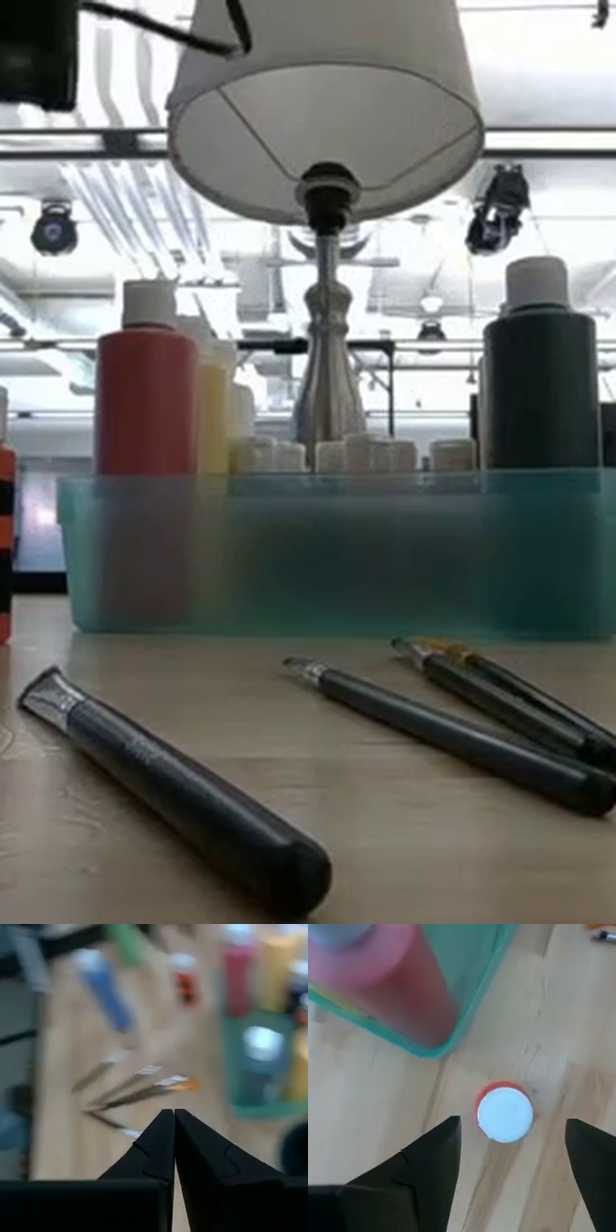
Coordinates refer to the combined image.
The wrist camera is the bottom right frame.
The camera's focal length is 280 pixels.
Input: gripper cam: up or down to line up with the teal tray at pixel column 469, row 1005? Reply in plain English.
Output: Head up to aim at the teal tray at pixel column 469, row 1005.
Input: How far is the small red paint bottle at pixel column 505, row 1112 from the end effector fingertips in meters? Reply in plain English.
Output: Close to 0.024 m.
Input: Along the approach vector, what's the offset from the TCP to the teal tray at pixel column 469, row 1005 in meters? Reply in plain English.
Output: 0.147 m from the fingertips.
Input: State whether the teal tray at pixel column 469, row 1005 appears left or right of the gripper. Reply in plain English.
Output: Left, that's it.
